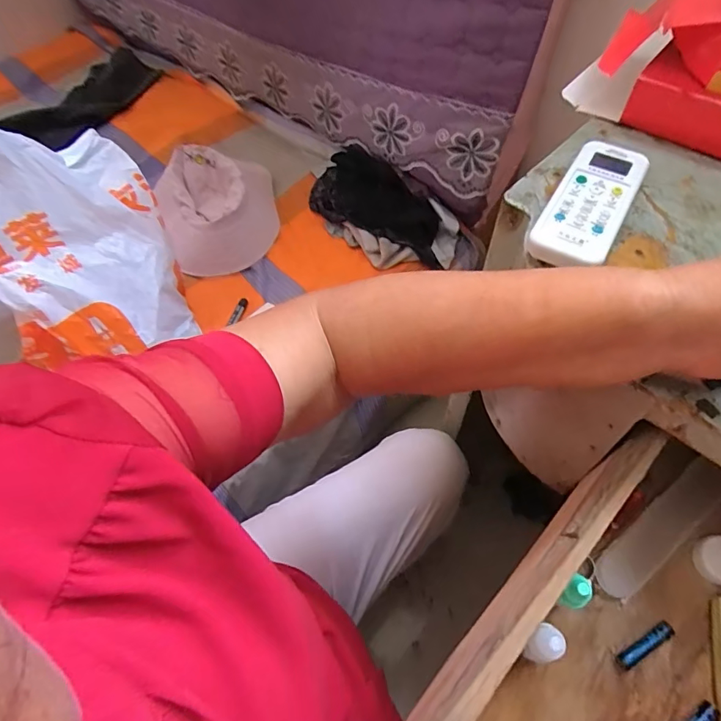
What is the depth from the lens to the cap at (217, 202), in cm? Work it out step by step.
Edges: (209, 147), (209, 277)
True size parallel to the image plane: about 24.4 cm
Size in the image = 277 - 147 = 130 px
Focal length: about 470 px
Depth = focal length * true size / size in the image = 470 * 24.4 / 130 = 88.2 cm
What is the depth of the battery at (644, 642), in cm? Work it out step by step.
Edges: (617, 666), (671, 625)
True size parallel to the image plane: about 4.4 cm
Size in the image = sqrt((671 - 617)^2 + (666 - 625)^2) = 68 px
Depth = focal length * true size / size in the image = 470 * 4.4 / 68 = 30.4 cm
